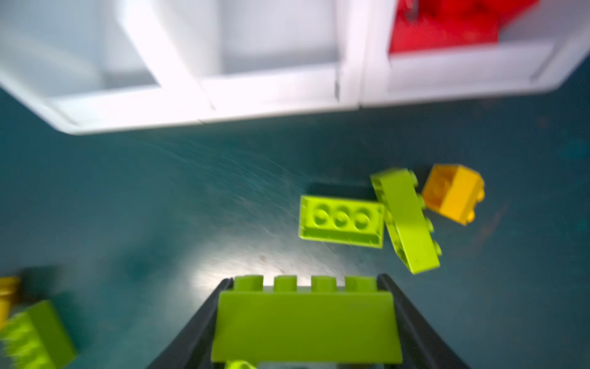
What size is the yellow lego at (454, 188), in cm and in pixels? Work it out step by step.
True size ~ 3.3 cm
Edge pixels: (443, 215), (465, 167)
Size in the image = sqrt((465 - 443)**2 + (215 - 167)**2) = 53 px
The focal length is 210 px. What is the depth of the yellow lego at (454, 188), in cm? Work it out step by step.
Depth = focal length * true size / size in the image = 210 * 3.3 / 53 = 13.1 cm
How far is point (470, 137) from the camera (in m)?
0.164
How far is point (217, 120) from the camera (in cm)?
18.6
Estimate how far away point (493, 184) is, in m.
0.163
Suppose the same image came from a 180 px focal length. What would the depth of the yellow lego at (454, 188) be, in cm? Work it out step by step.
Depth = focal length * true size / size in the image = 180 * 3.3 / 53 = 11.2 cm
